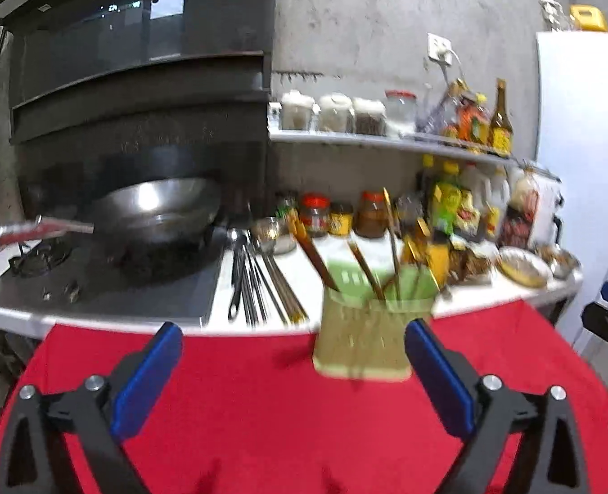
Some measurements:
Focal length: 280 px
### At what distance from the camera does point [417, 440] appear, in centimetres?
24.8 cm.

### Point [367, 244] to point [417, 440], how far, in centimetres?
56.0 cm.

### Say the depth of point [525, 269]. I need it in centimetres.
57.1 cm.

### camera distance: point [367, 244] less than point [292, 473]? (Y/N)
N.

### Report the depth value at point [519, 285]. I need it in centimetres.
56.8 cm.

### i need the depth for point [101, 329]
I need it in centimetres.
36.6 cm.

